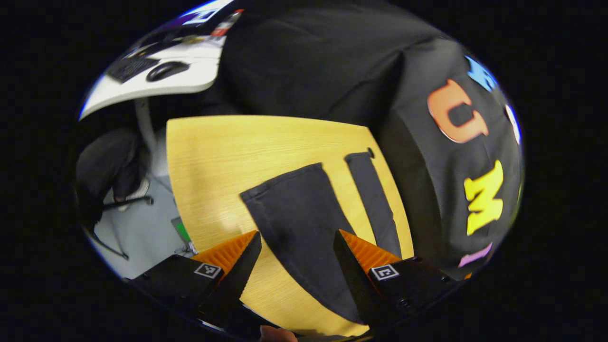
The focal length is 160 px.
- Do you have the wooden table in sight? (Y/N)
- Y.
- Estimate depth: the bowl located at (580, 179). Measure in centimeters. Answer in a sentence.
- I can't see the bowl here.
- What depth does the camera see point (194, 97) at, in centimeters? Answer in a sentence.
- The camera is 49.0 cm from point (194, 97).
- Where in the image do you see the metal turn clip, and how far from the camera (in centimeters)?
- There isn't a metal turn clip in this view.
